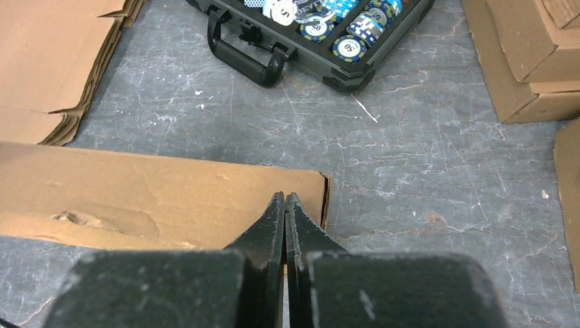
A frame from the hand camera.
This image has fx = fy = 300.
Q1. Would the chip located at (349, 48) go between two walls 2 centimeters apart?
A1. No.

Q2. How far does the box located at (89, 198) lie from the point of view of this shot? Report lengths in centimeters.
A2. Approx. 17.1 centimeters.

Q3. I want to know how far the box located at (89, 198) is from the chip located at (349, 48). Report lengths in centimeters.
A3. Approx. 31.5 centimeters.

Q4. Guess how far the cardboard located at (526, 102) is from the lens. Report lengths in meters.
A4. Approx. 0.316 meters.

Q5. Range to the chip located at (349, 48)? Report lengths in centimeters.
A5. Approx. 36.2 centimeters.

